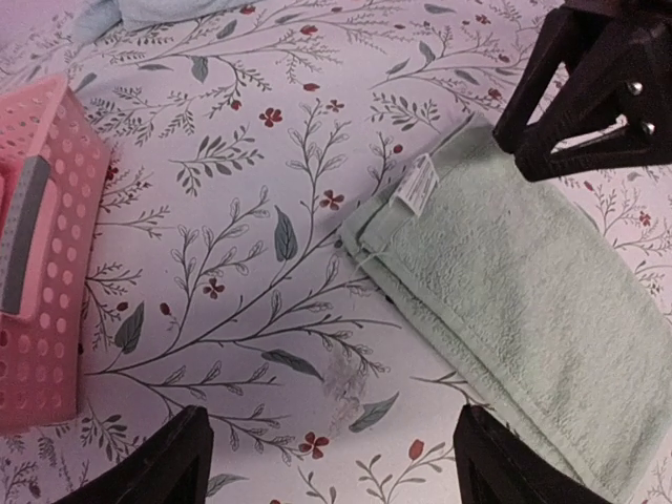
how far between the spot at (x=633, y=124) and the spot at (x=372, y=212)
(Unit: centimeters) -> Looks like 14.9 centimeters.
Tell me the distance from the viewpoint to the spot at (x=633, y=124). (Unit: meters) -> Estimated at 0.112 meters.
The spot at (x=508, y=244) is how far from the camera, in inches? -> About 7.7 inches from the camera.
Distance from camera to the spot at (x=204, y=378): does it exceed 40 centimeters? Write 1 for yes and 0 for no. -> 0
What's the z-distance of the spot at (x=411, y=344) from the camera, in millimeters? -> I'd estimate 186 millimeters.
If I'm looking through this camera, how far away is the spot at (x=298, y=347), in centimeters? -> 18.6 centimeters from the camera.
